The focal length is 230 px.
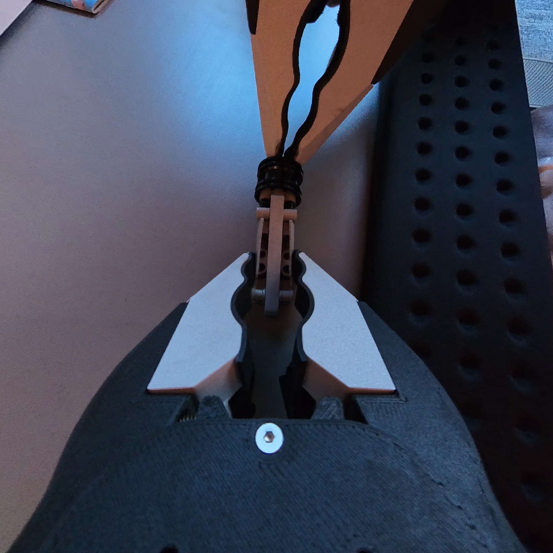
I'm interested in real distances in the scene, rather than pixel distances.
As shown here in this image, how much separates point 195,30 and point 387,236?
0.270 meters

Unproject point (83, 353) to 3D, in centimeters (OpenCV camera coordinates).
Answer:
(-11.7, 4.7, 14.1)

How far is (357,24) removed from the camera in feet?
0.327

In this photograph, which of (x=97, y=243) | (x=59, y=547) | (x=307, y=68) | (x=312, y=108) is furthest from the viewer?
(x=307, y=68)

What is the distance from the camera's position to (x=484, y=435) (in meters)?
0.105

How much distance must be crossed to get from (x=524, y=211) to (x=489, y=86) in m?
0.100

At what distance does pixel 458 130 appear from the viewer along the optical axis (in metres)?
0.158

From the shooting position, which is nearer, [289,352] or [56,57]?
[289,352]

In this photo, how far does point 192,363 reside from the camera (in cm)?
7.1

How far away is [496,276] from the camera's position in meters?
0.126

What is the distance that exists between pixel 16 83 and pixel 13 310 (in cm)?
21.4

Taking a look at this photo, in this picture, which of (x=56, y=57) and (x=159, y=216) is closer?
(x=159, y=216)

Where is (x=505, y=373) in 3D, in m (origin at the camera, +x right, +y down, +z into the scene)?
(0.110, 0.047, 0.112)

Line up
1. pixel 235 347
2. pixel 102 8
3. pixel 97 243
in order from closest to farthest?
pixel 235 347 < pixel 97 243 < pixel 102 8

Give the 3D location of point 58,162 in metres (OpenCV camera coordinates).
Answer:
(-0.172, -0.090, 0.183)

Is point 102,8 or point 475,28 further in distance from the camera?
point 102,8

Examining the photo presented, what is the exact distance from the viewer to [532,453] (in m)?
0.102

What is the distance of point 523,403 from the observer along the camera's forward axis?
108 mm

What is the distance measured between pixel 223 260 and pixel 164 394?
0.103 m

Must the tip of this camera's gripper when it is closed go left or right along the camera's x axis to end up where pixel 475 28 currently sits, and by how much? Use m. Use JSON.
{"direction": "right", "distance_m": 0.156}

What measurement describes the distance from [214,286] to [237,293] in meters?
0.012

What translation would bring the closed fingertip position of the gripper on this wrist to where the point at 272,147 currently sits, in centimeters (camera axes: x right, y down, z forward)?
(-0.2, -6.2, -1.7)

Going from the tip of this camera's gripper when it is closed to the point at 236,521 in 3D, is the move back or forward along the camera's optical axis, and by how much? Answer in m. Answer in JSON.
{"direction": "back", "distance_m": 0.113}

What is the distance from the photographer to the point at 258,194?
5.69 inches

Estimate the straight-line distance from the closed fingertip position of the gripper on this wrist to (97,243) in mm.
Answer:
125

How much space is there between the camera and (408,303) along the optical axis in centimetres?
12.5

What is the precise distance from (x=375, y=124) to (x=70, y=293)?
25.3 cm
